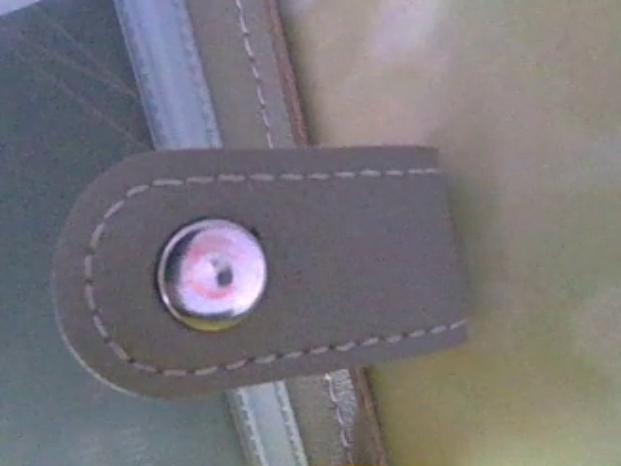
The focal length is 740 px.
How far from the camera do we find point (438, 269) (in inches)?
3.05

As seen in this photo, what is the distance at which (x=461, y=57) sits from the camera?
3.21 inches

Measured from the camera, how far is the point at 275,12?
9.2 centimetres

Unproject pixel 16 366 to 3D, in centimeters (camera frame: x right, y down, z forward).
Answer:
(-4.0, 1.8, 10.2)

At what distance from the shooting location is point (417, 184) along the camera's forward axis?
3.03 inches

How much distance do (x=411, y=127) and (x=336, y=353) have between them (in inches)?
1.16

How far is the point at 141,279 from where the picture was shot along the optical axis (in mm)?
63

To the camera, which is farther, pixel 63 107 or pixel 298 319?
pixel 63 107

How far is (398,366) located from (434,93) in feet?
0.109

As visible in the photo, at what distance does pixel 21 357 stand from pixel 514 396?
0.065 metres

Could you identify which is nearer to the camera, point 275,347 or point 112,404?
point 275,347

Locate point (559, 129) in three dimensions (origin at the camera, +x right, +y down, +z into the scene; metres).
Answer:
(0.026, -0.011, 0.077)

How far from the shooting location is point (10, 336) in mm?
102

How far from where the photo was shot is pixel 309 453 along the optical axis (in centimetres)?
9.2

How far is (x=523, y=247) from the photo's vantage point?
0.081 metres

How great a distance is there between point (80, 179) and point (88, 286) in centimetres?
3.8

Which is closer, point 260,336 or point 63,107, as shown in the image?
point 260,336

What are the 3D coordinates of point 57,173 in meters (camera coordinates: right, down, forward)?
(-0.033, -0.008, 0.098)

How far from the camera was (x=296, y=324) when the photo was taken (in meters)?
0.069
